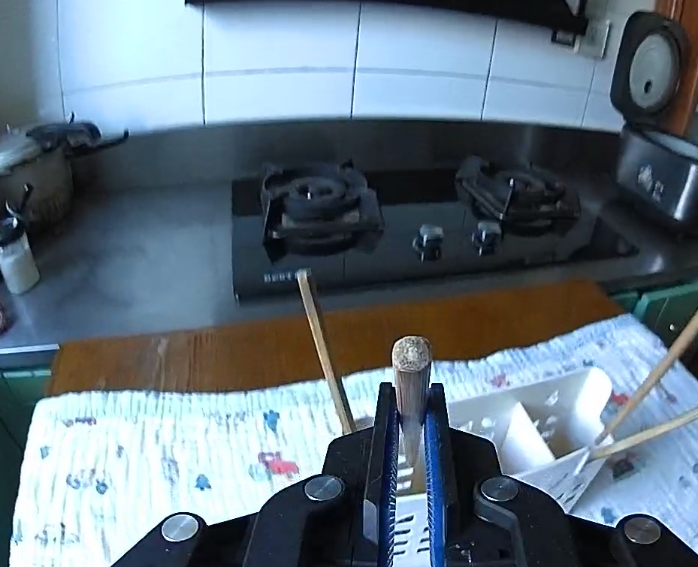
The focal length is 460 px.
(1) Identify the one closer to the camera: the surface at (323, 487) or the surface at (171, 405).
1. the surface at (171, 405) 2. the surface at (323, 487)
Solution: 2
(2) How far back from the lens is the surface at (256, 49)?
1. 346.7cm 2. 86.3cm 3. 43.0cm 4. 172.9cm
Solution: 2
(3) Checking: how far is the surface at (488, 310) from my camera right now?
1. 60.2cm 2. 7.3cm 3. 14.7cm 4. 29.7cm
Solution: 1
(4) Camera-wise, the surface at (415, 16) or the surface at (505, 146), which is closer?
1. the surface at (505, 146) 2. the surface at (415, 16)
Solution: 2
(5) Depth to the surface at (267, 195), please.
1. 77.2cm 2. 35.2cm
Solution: 1
